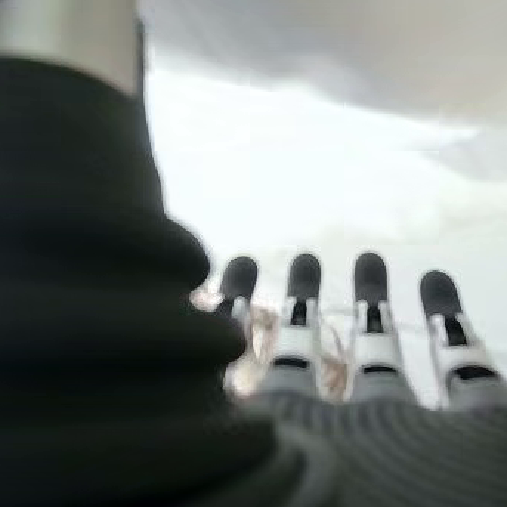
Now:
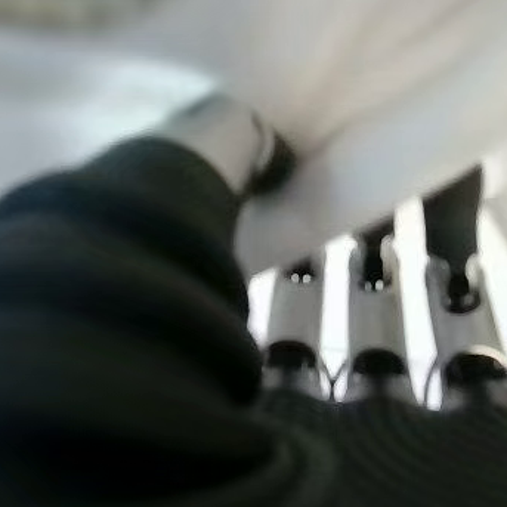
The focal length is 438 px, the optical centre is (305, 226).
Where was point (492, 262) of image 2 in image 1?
out of view
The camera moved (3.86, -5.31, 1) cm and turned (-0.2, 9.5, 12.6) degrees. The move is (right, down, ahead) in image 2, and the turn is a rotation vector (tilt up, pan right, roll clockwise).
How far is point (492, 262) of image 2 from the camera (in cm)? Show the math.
Match in image 1: out of view, so can't triangulate
Depth: about 33.2 cm
